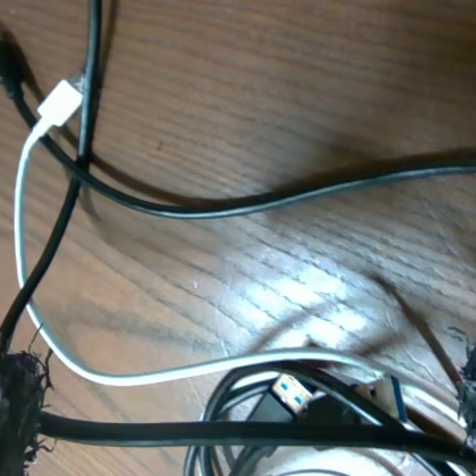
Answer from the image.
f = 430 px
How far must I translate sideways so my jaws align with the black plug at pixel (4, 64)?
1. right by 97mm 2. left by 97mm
2. left by 97mm
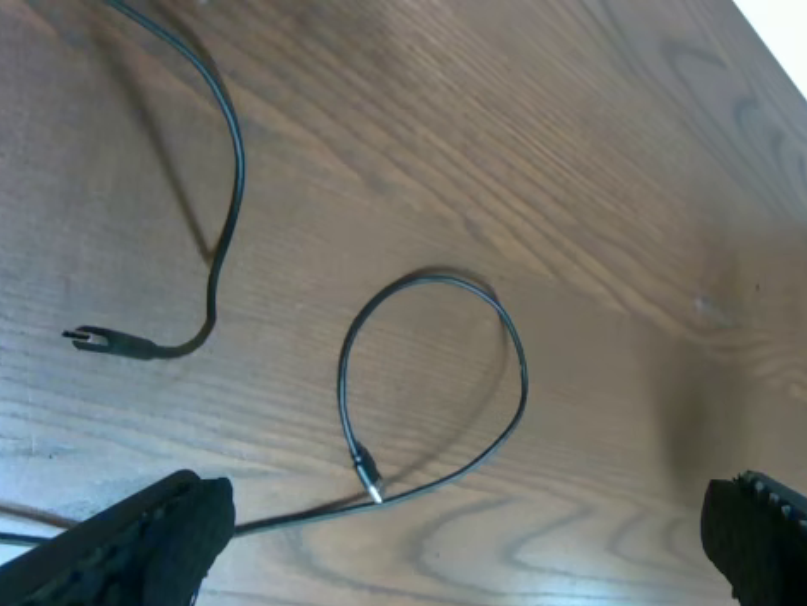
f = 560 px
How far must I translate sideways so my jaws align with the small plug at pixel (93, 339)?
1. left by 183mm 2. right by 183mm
1. left by 183mm
